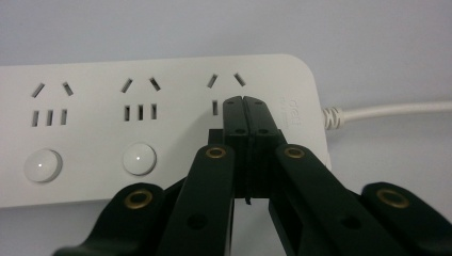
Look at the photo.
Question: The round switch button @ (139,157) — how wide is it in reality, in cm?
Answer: 1.5 cm

